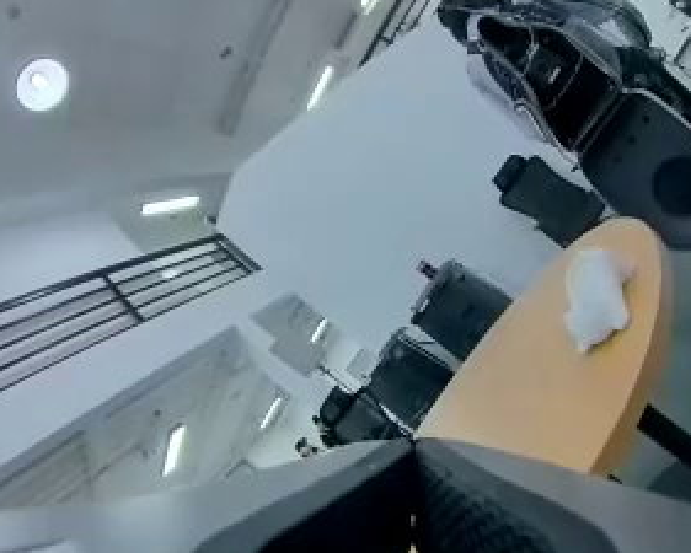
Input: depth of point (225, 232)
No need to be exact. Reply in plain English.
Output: The distance between the camera and point (225, 232) comes out to 13 ft.
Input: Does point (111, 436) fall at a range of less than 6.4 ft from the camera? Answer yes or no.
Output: No
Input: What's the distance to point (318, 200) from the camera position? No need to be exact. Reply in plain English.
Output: The distance between the camera and point (318, 200) comes out to 10 ft.
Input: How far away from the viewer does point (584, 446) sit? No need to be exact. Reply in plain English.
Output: The distance between the lens and point (584, 446) is 1 ft.
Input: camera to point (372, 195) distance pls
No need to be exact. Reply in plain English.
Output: The distance between the lens and point (372, 195) is 9 ft.
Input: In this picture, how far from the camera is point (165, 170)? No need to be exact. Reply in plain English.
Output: Measured from the camera, point (165, 170) is 15 ft away.
